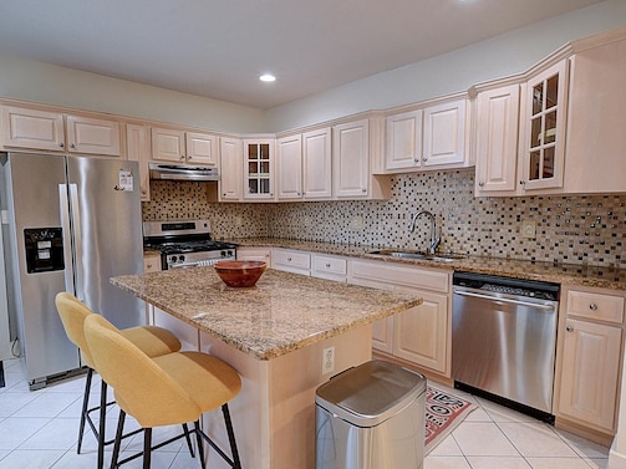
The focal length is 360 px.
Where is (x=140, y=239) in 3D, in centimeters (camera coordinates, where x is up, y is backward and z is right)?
(-5, -310, -151)

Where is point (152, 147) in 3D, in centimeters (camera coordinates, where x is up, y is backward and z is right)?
(86, -355, -159)

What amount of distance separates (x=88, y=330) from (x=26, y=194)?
208 cm

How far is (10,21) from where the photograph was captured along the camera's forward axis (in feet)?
8.09

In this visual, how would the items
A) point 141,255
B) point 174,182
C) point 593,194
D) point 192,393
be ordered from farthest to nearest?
point 174,182, point 141,255, point 593,194, point 192,393

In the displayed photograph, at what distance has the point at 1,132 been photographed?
108 inches

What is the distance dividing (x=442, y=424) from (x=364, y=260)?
1344 millimetres

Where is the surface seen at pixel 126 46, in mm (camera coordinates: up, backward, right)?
(1495, -2855, -1489)

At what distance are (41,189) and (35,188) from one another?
37mm

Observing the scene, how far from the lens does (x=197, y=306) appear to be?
1489 millimetres

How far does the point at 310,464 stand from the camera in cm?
147

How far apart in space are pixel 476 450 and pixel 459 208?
1791mm

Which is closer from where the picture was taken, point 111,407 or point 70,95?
point 111,407

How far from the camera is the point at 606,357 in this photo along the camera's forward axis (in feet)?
6.23

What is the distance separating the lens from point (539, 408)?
2.17m

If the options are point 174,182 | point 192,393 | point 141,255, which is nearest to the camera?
point 192,393

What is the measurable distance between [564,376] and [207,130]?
3.81 meters

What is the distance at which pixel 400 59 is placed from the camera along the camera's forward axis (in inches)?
125

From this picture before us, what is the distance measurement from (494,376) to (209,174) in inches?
126

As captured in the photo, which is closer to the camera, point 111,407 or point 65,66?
point 111,407

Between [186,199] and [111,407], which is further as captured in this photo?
[186,199]

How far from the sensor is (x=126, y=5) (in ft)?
7.44

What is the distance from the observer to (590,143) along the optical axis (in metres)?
1.98
